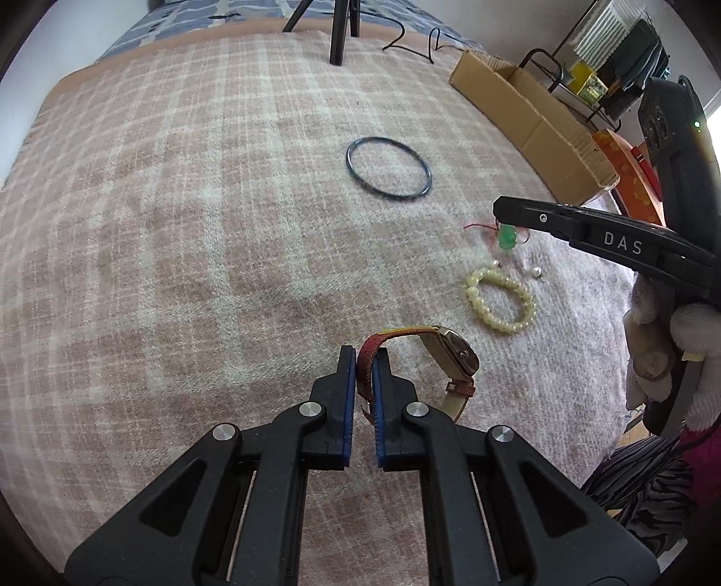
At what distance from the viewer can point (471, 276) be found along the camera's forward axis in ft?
0.596

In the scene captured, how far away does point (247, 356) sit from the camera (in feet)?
0.439

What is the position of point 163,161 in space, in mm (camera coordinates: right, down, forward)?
(-151, -94, 156)

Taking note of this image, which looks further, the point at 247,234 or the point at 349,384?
the point at 247,234

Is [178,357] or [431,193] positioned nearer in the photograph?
[178,357]

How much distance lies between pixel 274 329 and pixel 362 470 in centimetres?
9.3

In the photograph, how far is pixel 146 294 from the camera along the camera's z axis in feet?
0.416

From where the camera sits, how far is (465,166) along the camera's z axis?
232mm

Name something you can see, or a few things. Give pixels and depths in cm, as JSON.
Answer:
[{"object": "wristwatch", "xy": [453, 360], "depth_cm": 12.4}]

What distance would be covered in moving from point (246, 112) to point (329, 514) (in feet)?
0.979

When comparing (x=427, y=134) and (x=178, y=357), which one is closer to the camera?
(x=178, y=357)

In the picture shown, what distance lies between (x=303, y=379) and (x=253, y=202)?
0.113 metres

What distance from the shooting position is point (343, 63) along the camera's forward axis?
0.261m

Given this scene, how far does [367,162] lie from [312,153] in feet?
0.139

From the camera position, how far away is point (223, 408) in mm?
121

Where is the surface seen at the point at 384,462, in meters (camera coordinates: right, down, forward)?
(0.006, 0.049, 0.066)

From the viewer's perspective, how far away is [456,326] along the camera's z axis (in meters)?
0.171

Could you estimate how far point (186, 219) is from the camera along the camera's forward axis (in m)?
0.148
